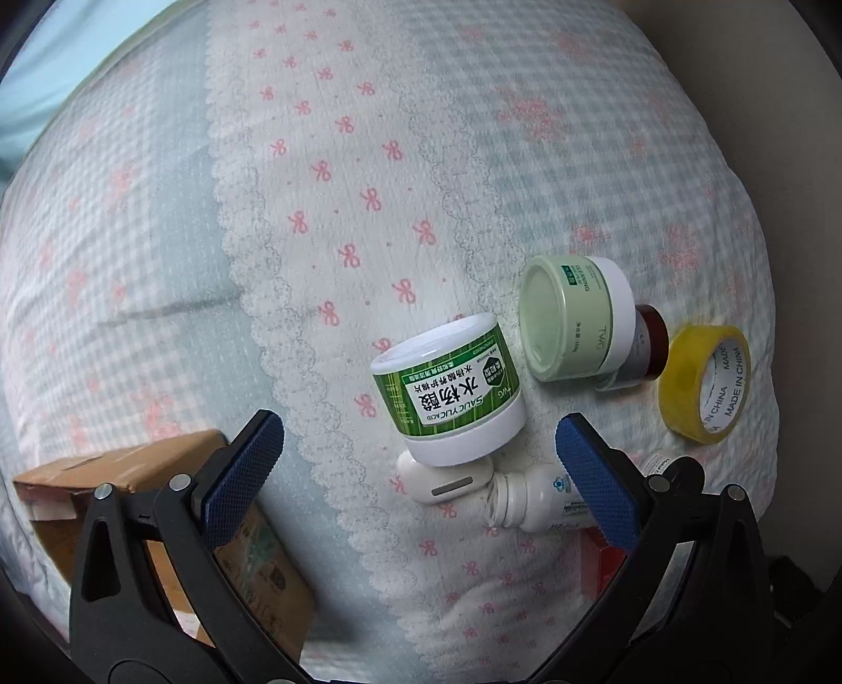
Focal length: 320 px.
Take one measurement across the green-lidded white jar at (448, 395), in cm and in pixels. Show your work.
Physical size ≈ 6.1 cm
Edge pixels: (392, 417), (515, 370)
Size in the image = √((515 − 392)² + (417 − 370)²) = 132 px
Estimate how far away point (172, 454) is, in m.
0.133
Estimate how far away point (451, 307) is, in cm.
19.2
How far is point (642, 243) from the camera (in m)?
0.195
